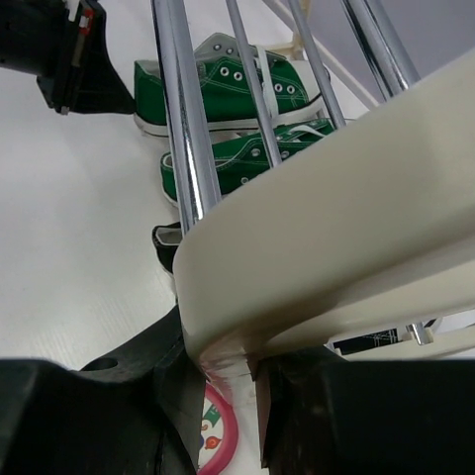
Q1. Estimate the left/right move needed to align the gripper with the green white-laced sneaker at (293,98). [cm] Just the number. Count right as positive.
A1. 6.4

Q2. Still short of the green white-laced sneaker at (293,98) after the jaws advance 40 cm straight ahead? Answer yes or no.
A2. no

